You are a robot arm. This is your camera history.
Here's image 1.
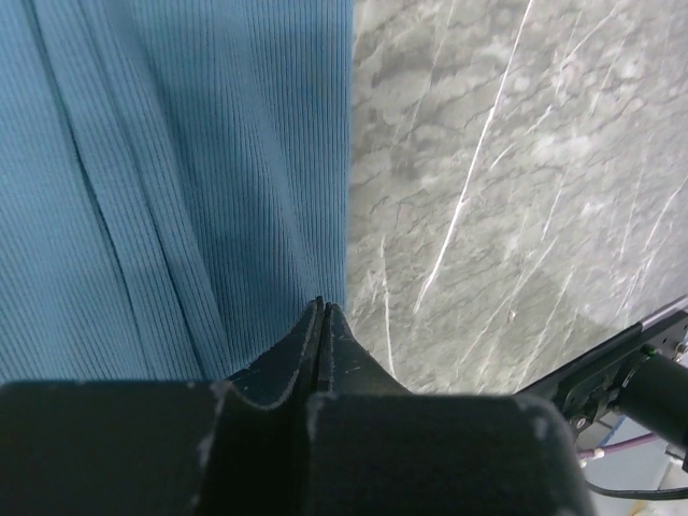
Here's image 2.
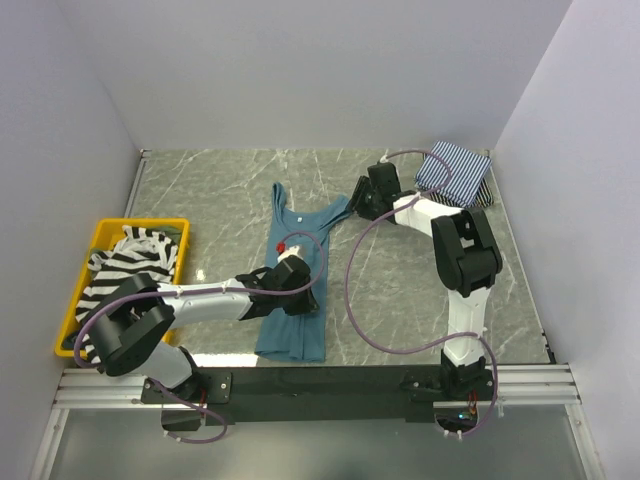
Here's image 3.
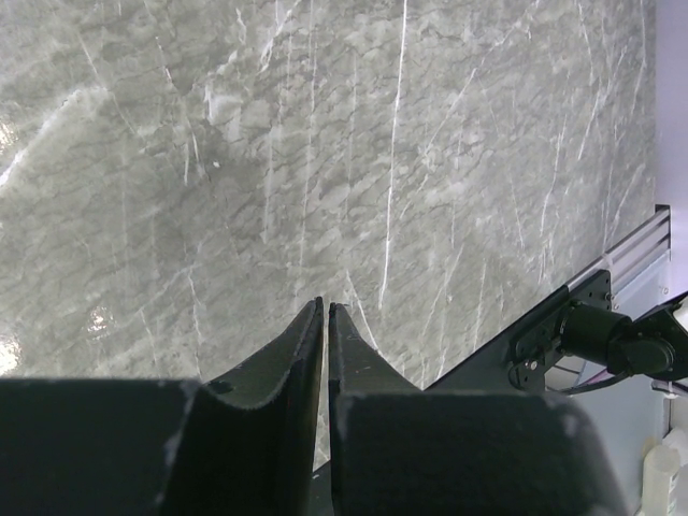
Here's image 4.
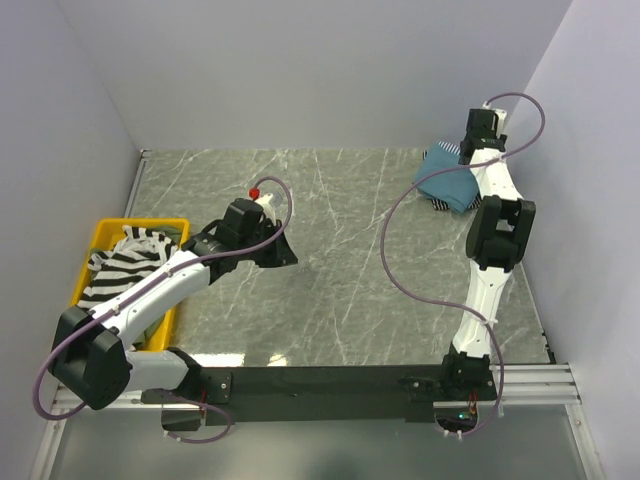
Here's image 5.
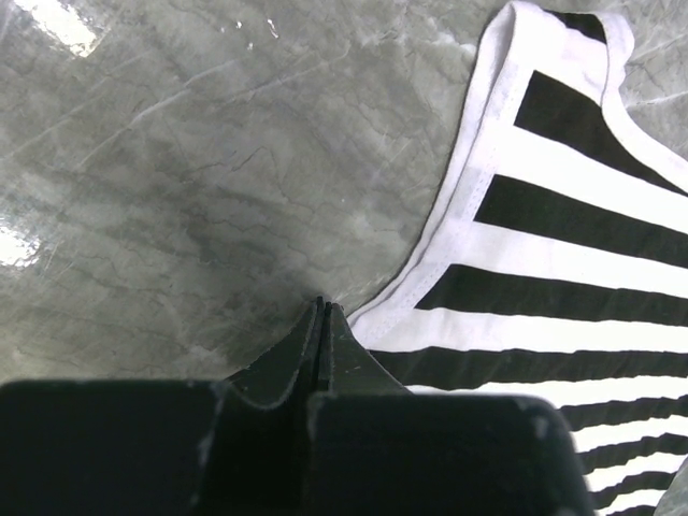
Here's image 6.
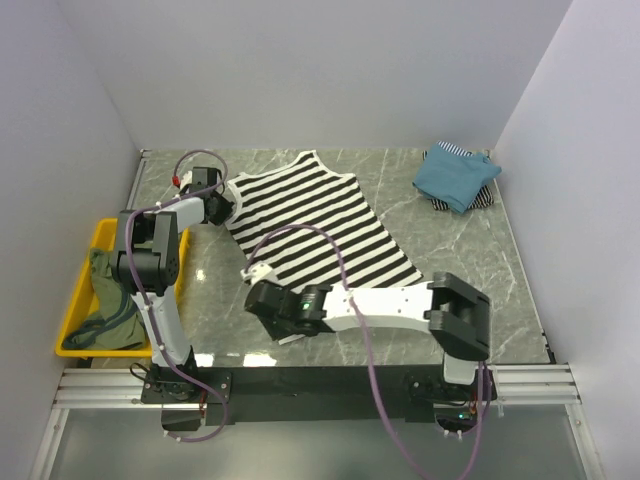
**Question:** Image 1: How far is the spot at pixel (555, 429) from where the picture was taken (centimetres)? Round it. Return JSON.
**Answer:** {"answer_cm": 3}

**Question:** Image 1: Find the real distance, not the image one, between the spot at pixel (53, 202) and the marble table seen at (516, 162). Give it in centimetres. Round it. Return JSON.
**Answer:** {"answer_cm": 19}

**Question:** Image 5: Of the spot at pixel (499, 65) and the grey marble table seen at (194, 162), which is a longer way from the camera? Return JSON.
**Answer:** {"answer": "spot at pixel (499, 65)"}

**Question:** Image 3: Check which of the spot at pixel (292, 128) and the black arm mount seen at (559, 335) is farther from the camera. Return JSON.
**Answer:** {"answer": "black arm mount seen at (559, 335)"}

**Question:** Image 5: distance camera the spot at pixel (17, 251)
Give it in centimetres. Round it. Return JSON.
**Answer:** {"answer_cm": 11}

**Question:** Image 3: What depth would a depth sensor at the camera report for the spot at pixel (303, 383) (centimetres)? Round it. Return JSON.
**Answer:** {"answer_cm": 8}

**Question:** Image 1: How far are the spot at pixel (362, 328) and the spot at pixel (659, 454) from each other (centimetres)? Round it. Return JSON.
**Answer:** {"answer_cm": 65}

